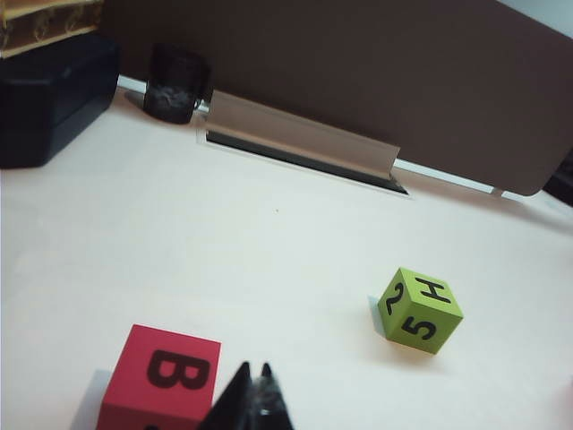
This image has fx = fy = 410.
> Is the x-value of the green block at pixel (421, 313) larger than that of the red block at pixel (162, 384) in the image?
yes
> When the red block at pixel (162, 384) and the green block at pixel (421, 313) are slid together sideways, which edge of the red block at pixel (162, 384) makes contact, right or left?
right
